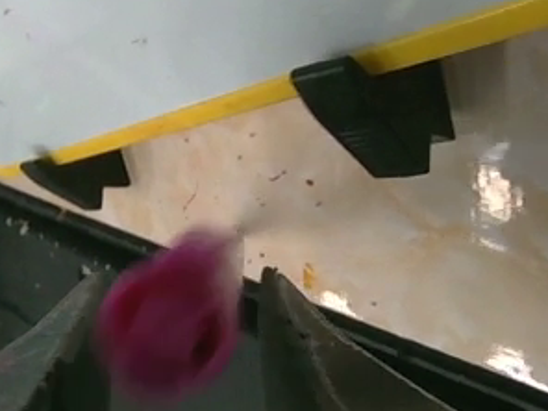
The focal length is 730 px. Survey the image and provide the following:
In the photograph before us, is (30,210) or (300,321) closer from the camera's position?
(300,321)

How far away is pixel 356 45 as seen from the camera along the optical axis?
0.13 meters

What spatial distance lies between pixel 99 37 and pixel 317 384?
0.366 feet

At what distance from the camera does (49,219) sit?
351mm

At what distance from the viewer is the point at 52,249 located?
0.34m

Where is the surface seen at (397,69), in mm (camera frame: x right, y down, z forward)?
(22, -25, 132)

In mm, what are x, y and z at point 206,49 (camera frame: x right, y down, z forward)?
(-15, -33, 153)

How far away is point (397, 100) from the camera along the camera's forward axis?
13.5 cm

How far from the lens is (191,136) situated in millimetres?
231

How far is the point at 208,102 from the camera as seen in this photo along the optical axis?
0.557 ft

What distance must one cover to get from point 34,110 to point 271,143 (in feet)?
0.25

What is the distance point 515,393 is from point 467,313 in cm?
2.1

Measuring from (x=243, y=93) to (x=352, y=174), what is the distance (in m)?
0.04

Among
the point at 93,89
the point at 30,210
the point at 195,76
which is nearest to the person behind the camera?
the point at 195,76

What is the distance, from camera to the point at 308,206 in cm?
20.1

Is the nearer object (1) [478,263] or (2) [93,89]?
(1) [478,263]

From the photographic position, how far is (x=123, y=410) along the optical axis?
1.098ft

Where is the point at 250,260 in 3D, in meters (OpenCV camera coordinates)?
(-0.008, 0.017, 0.231)

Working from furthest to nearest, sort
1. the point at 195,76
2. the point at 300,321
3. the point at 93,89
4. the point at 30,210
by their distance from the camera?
the point at 30,210
the point at 93,89
the point at 195,76
the point at 300,321

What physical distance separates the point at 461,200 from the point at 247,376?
11.1 centimetres

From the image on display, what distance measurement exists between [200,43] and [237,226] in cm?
8.8

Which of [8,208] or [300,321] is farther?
[8,208]

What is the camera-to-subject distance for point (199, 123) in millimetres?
179
